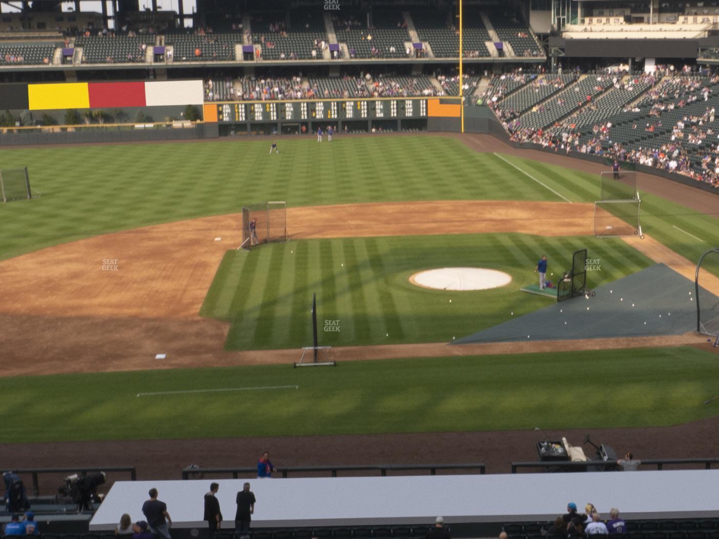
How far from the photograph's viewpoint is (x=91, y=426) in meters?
23.0

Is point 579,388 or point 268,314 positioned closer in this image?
point 579,388

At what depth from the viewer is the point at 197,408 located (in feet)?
78.1

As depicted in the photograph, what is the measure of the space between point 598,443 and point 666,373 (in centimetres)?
537

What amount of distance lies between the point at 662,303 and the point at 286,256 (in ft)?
52.6

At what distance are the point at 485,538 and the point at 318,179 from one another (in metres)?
47.1

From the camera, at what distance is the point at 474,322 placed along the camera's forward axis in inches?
1177

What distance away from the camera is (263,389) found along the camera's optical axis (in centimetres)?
2495

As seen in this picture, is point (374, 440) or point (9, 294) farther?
point (9, 294)

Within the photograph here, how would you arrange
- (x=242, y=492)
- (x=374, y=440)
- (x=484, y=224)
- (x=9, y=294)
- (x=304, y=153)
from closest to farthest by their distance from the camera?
1. (x=242, y=492)
2. (x=374, y=440)
3. (x=9, y=294)
4. (x=484, y=224)
5. (x=304, y=153)

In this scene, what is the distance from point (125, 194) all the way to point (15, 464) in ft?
120

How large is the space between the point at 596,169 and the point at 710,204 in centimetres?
1434

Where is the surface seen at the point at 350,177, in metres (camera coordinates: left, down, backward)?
(0.53, -6.01, -61.07)

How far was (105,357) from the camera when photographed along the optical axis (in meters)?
28.0

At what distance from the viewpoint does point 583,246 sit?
1572 inches

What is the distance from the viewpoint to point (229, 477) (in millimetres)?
19792

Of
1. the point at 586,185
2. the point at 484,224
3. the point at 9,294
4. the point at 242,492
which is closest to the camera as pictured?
the point at 242,492

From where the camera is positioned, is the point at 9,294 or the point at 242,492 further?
the point at 9,294

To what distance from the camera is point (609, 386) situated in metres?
24.0

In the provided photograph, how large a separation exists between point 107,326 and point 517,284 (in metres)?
14.4

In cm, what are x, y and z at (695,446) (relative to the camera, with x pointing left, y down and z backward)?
(-756, 399, -2022)

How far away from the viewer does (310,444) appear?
21.4 m

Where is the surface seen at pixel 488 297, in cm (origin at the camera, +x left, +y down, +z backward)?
(-456, 99, -3263)
